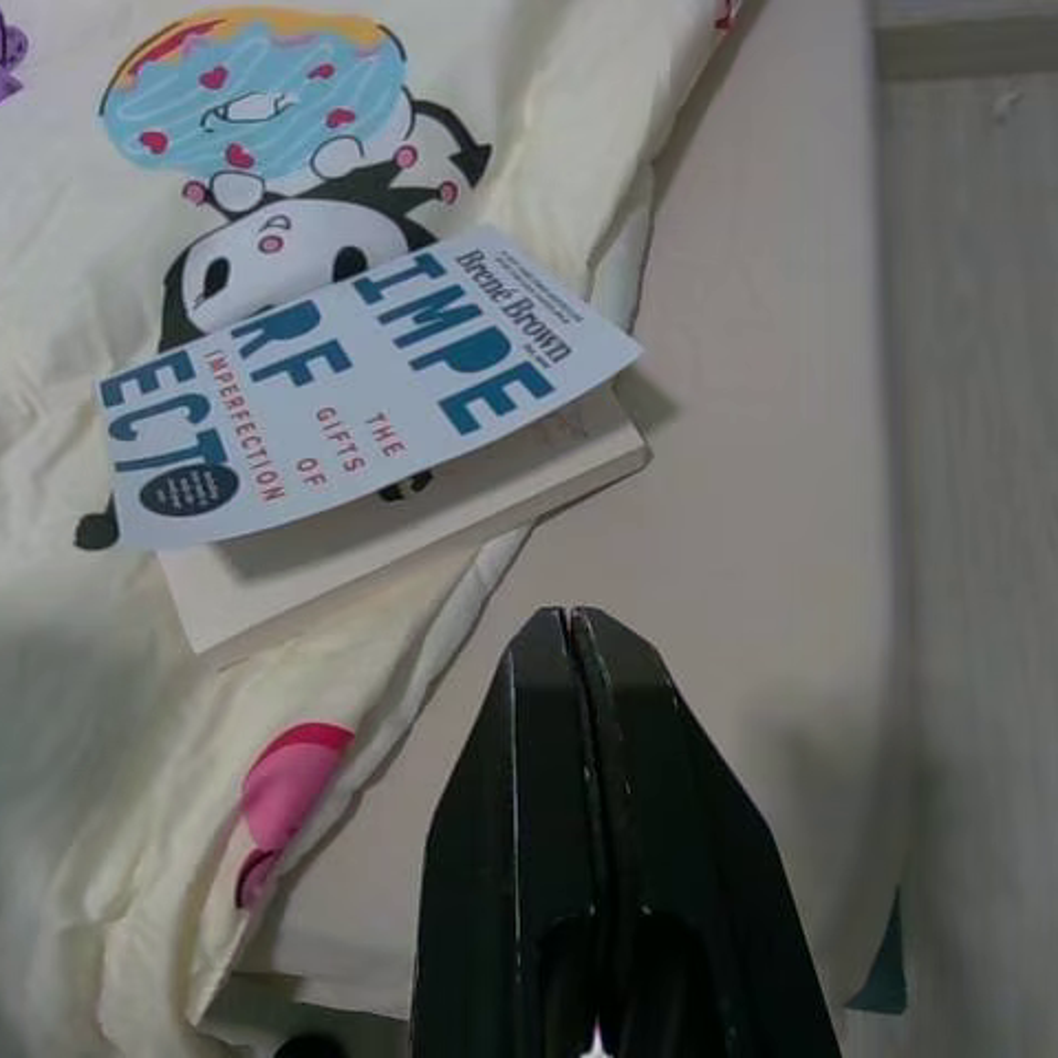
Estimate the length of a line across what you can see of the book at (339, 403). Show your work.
Physical size ≈ 19.6 cm
Opposite edges: (114, 493), (585, 306)
Size in pixels = √((585 − 114)² + (493 − 306)²) = 507 px
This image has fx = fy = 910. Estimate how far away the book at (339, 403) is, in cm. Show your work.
Depth = focal length × physical size / size in pixels = 910 × 19.6 / 507 = 35.2 cm
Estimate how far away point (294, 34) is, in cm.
45.4
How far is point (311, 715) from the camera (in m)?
0.327
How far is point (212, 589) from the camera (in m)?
0.348
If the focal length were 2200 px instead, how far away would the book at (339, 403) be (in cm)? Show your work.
Depth = focal length × physical size / size in pixels = 2200 × 19.6 / 507 = 85.0 cm
